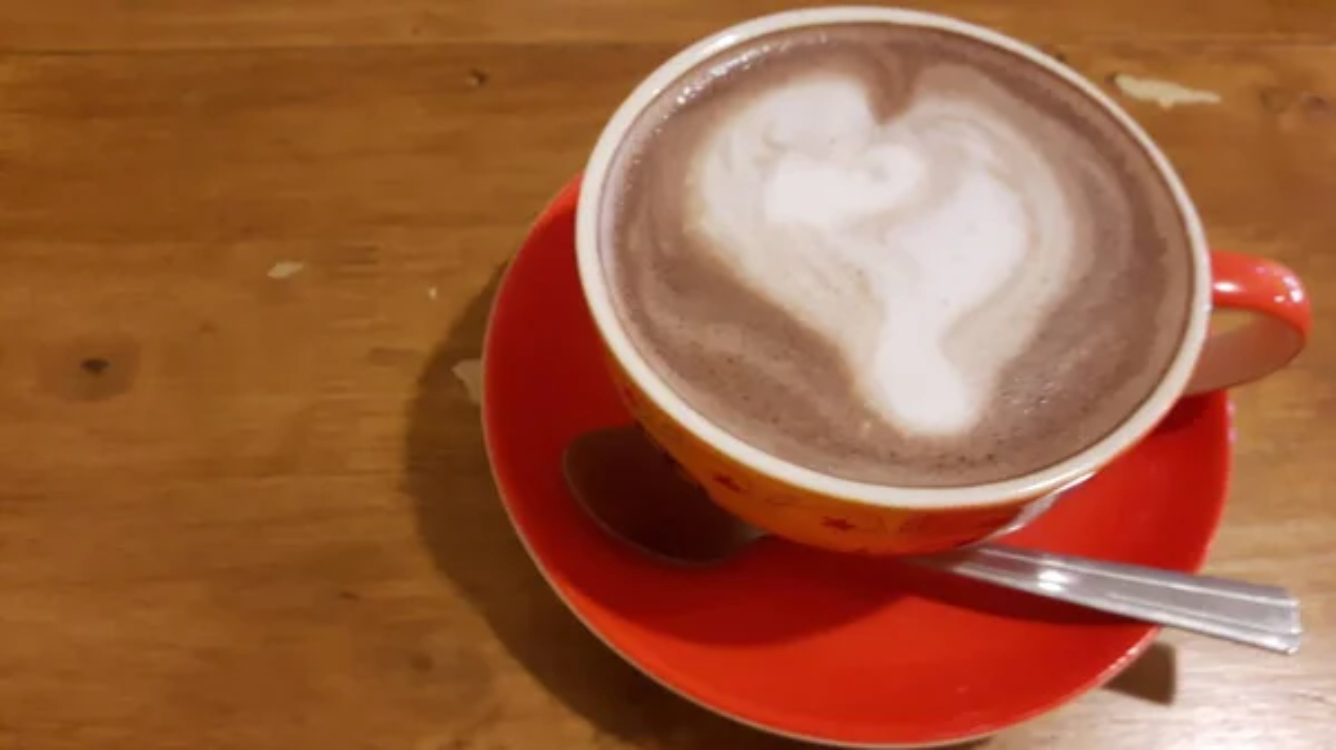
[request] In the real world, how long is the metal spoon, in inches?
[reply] 5.1 inches
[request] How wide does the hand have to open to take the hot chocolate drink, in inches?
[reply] 3.9 inches
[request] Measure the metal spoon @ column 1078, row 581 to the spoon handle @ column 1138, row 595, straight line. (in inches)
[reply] 0.4 inches
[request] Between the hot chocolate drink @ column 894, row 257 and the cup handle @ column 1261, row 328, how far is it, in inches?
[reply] 2.7 inches
